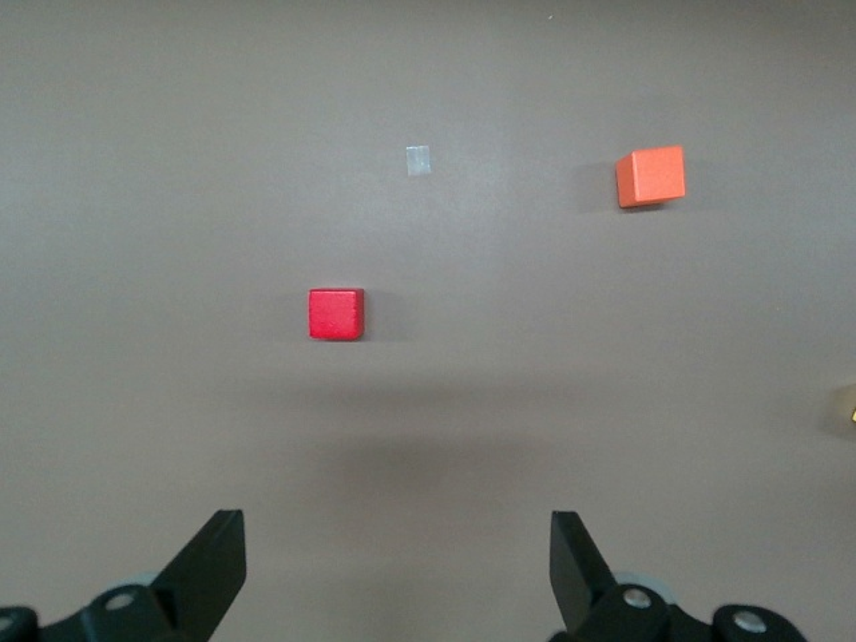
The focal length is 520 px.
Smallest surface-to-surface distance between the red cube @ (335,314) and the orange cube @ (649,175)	0.278 meters
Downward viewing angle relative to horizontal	84°
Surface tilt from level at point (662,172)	6°
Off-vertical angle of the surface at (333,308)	88°
